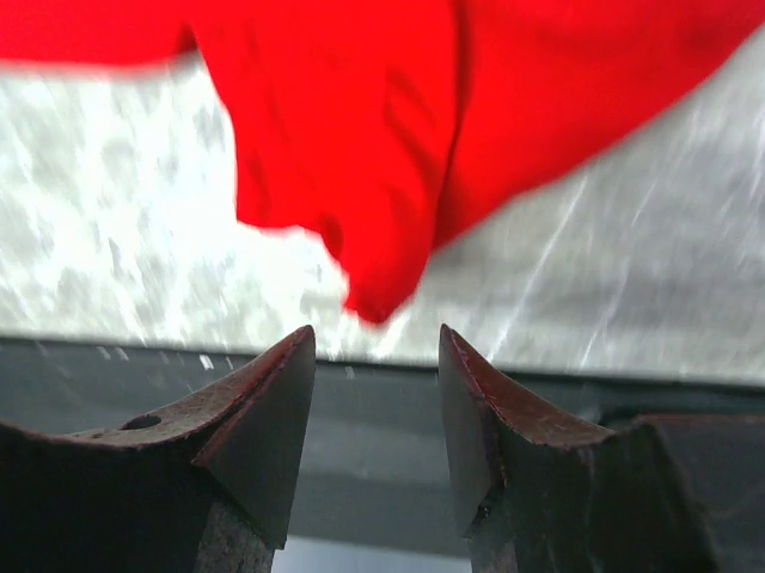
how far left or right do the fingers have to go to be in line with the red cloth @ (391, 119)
0.4 cm right.

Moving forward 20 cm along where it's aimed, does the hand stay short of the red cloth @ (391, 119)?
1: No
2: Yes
1

